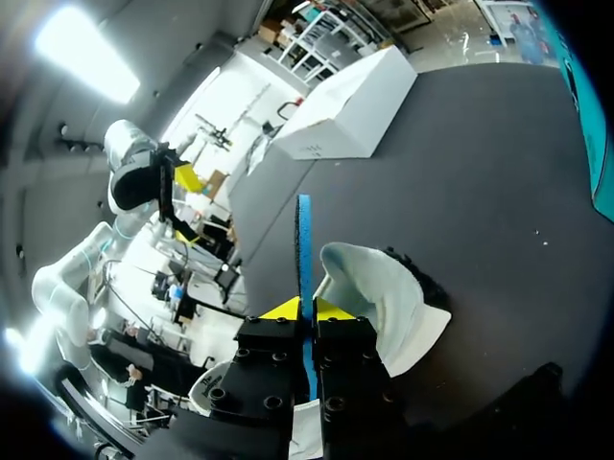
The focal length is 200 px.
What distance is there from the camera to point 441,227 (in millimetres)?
182

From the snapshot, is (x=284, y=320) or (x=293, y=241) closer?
(x=284, y=320)

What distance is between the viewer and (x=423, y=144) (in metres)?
0.250

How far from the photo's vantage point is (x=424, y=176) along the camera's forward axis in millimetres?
228

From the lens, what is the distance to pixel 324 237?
33.6cm

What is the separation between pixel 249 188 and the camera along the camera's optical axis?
1.035 meters

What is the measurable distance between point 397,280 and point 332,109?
0.312 m

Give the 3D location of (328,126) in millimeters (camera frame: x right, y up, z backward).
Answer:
(35, 174, -323)

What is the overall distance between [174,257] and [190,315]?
273.0cm

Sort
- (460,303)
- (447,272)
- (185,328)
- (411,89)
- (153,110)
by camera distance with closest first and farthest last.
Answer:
(460,303) → (447,272) → (411,89) → (153,110) → (185,328)

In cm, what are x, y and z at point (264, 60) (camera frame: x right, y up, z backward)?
(-107.3, 399.7, -362.8)

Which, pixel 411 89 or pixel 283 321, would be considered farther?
pixel 411 89

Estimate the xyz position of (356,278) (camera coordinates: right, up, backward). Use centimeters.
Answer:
(3.2, -3.5, -13.0)

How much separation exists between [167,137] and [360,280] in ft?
16.819

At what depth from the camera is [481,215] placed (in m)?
0.147

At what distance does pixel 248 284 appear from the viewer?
0.480 meters

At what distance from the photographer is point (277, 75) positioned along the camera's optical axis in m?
3.883

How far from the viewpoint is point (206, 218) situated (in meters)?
4.228

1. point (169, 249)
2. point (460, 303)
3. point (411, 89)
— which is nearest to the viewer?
point (460, 303)

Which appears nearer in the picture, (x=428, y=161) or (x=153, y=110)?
(x=428, y=161)

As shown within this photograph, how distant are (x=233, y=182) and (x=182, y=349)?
401.9cm

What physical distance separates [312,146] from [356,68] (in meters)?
0.239

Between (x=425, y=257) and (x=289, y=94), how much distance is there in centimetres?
527.7
